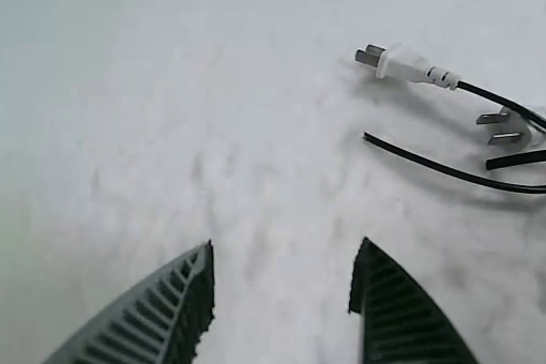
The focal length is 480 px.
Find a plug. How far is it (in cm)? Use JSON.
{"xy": [397, 62], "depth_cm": 24.5}
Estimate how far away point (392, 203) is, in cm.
22.0
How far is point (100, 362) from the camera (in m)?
0.087
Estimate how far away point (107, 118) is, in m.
0.261
